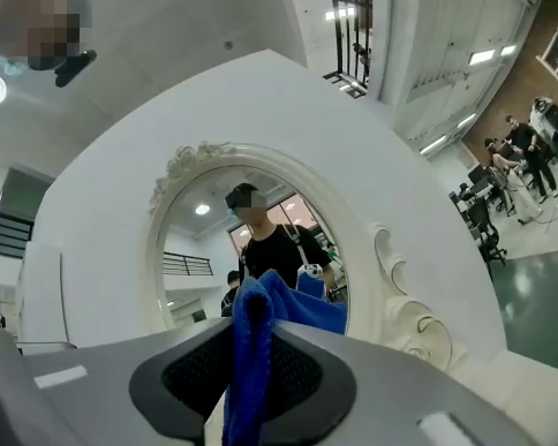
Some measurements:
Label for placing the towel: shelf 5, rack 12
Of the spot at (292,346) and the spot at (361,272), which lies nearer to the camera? The spot at (292,346)
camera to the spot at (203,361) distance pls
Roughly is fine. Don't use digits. Fifty-eight millimetres
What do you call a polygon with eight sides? An octagon
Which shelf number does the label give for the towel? The label gives shelf 5.
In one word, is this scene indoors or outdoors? Indoors
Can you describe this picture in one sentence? A gripper holds a blue cloth in front of an ornate white-framed mirror, which reflects a person in a black shirt and cap, with other people and chairs off to the right.
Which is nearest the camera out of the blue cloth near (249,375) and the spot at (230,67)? The blue cloth near (249,375)
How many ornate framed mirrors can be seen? There is one ornate framed mirror.
